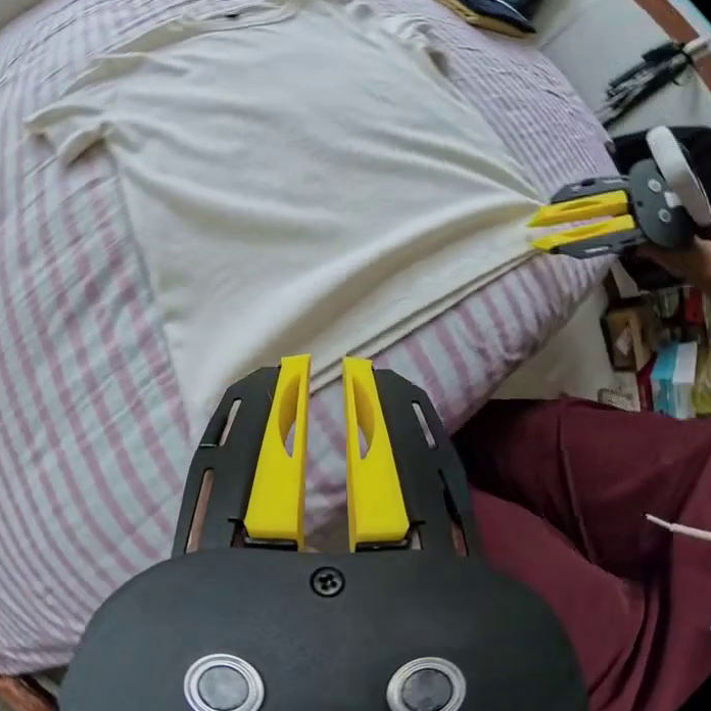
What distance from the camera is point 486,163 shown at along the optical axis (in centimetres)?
37.9

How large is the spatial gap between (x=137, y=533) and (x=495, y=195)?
637mm

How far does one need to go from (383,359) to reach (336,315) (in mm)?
67

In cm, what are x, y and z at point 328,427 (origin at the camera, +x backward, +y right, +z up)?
(-28.3, -2.6, -7.2)

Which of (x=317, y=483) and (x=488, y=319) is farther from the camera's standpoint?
(x=488, y=319)

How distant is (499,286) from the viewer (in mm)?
352

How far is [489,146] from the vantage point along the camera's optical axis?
39.1cm

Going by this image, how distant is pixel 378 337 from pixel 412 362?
0.156ft

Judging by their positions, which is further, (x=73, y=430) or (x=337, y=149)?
(x=337, y=149)

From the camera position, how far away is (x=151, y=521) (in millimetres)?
217

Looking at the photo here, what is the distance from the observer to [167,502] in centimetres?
22.6

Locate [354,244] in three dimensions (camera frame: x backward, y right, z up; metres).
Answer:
(-0.301, 0.001, 0.121)

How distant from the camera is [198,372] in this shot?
25.2cm

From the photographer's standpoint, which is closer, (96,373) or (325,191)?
(96,373)

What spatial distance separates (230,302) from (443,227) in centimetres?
27.0

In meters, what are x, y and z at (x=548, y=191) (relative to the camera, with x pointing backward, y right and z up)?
(-0.427, 0.372, 0.304)

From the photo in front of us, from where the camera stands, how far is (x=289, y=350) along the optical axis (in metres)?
0.273

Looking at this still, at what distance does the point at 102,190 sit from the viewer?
0.223 meters

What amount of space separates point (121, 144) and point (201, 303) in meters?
0.269

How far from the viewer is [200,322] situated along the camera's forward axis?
254mm

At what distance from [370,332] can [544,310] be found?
0.287m
